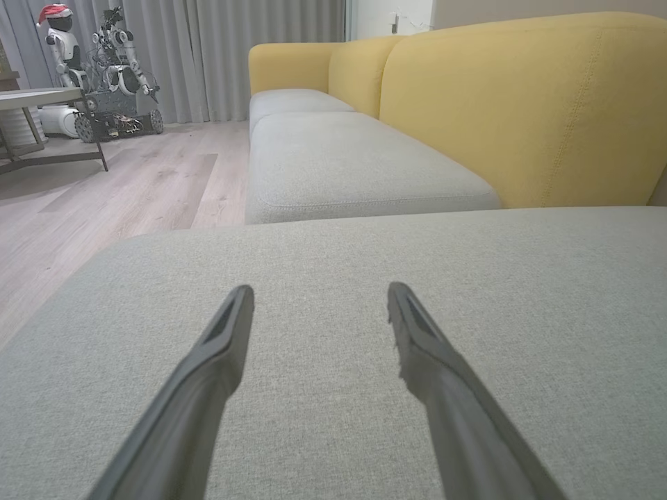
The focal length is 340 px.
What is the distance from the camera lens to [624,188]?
2.398ft

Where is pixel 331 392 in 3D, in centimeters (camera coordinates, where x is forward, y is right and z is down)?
(24.8, -0.1, 10.7)

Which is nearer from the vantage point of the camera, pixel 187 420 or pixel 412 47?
pixel 187 420

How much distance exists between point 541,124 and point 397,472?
745 millimetres

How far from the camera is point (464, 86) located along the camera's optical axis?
960mm

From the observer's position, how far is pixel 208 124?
131.28 inches

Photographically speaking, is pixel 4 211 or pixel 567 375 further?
pixel 4 211

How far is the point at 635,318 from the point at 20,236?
179.8 cm

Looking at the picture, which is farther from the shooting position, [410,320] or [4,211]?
[4,211]

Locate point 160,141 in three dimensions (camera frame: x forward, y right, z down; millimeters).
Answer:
(2720, -1412, -889)

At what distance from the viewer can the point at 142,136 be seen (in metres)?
2.911

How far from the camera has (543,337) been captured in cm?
29.6

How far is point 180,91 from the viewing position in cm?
335.7

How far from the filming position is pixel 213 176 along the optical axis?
75.11 inches

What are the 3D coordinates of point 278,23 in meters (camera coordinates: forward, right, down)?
(3.279, -0.531, -2.181)

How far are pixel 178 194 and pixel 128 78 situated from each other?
195.7 cm

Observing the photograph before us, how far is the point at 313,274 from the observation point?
0.377 meters

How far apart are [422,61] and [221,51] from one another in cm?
281.3

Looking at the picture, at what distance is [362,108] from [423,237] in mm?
1598

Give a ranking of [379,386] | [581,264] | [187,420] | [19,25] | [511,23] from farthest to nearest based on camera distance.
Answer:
[19,25]
[511,23]
[581,264]
[379,386]
[187,420]

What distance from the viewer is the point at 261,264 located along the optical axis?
1.299ft

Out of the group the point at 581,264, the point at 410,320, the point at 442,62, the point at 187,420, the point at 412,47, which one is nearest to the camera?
the point at 187,420

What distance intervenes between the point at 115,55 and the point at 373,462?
362.4cm
